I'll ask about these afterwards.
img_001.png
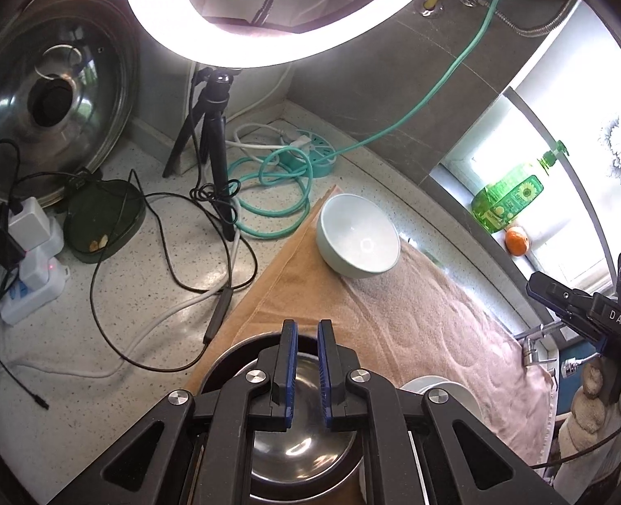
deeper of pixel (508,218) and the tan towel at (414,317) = pixel (508,218)
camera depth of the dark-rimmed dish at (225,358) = 16.2 cm
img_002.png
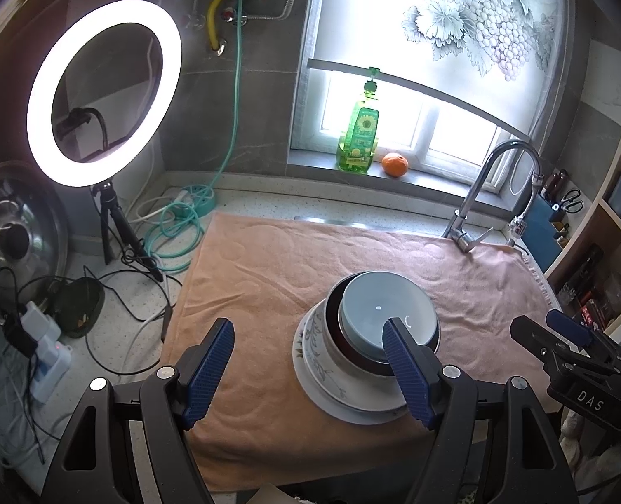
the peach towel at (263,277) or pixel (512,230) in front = the peach towel at (263,277)
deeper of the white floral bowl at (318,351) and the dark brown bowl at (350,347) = the white floral bowl
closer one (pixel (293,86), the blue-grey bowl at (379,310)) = the blue-grey bowl at (379,310)
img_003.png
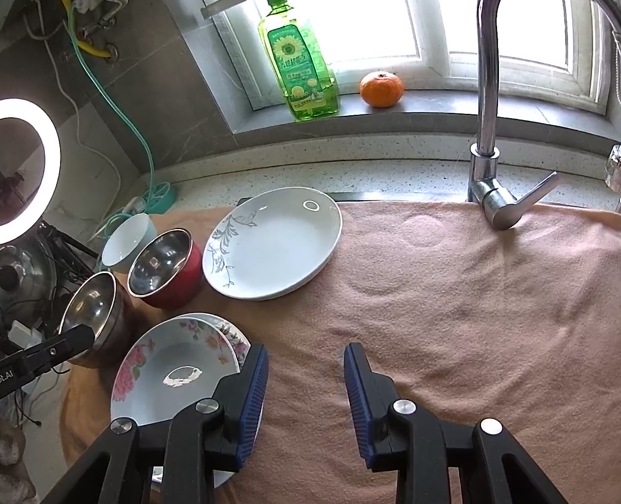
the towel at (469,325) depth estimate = 23.7 cm
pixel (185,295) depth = 33.2 cm
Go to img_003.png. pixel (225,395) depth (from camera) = 8.0 cm
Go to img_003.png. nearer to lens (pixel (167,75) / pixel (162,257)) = pixel (162,257)
